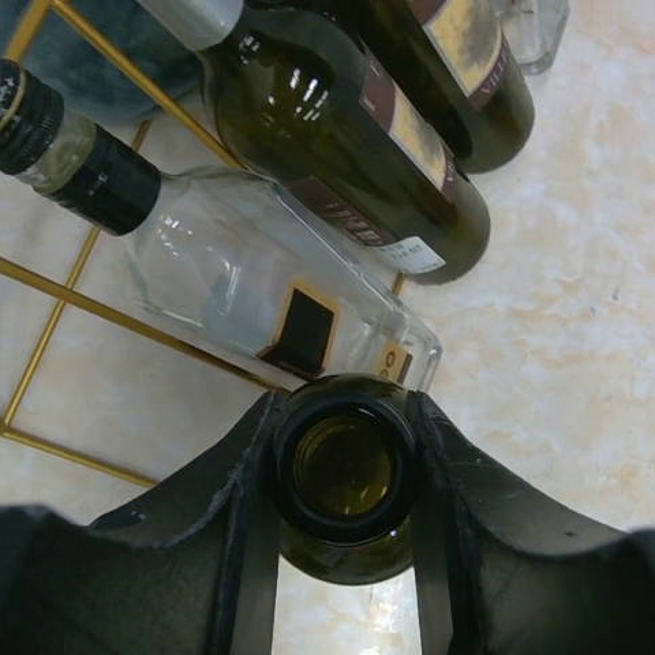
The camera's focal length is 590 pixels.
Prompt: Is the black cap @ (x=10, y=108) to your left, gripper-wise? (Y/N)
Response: Y

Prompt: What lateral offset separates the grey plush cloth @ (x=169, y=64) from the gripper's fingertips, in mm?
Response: left: 104

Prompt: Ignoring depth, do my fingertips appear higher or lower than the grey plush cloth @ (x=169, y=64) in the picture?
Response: lower

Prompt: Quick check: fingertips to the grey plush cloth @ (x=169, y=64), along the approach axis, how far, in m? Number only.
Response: 0.256

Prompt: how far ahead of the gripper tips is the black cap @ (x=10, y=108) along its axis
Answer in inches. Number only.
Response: 2.4

